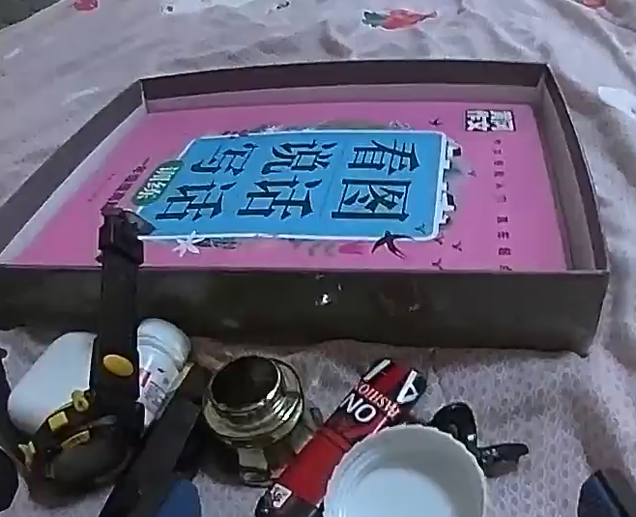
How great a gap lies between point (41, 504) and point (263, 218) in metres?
0.176

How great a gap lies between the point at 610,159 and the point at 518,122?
0.065m

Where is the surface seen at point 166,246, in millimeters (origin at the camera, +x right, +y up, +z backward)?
(-78, 7, -300)

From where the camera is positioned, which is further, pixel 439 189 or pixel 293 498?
pixel 439 189

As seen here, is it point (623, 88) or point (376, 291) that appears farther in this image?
point (623, 88)

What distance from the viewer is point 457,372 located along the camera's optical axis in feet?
0.724

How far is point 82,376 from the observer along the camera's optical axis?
234 millimetres

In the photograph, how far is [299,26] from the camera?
0.552 meters

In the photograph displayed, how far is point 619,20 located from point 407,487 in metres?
0.547

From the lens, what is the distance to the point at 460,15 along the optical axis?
537mm

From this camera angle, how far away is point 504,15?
54.2 cm

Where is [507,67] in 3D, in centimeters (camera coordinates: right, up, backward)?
(12.5, 13.2, -37.4)

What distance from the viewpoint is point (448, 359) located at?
0.742ft

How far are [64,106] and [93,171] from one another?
14.5 centimetres

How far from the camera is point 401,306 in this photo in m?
0.221

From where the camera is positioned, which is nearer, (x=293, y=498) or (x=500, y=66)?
(x=293, y=498)

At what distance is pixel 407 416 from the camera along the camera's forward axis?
0.209m
